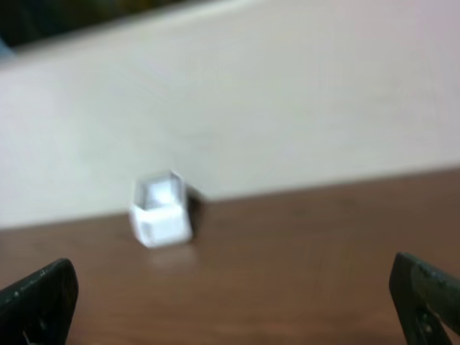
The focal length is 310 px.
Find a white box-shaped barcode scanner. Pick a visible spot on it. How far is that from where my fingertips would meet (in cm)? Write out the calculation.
Where the fingertips would meet: at (228, 285), depth ≈ 9.5 cm
White box-shaped barcode scanner: at (158, 209), depth ≈ 51.2 cm
Forward = object depth - fingertip depth = 51.2 - 9.5 = 41.7 cm
Right of the fingertips ≈ -11.6 cm
Down from the fingertips ≈ 2.8 cm
Straight-line distance = sqrt(forward^2 + right^2 + down^2) = sqrt(41.7^2 + (-11.6)^2 + 2.8^2) = 43.4 cm
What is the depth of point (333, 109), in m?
0.558
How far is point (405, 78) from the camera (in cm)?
52.6
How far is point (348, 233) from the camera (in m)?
0.449
